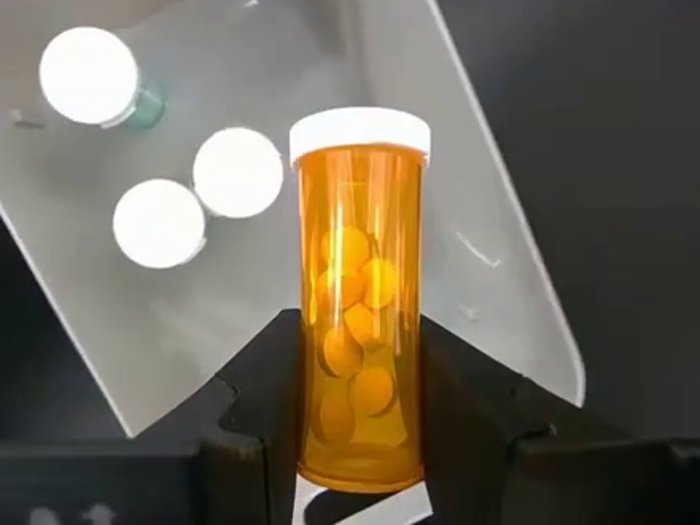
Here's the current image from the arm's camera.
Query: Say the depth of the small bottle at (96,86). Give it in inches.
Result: 5.6 in
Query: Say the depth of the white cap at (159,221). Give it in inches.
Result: 5.8 in
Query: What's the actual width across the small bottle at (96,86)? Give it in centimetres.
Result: 2.7 cm
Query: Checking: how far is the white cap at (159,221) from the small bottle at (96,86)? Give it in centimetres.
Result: 4.1 cm
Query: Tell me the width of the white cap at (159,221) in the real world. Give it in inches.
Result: 1.0 in
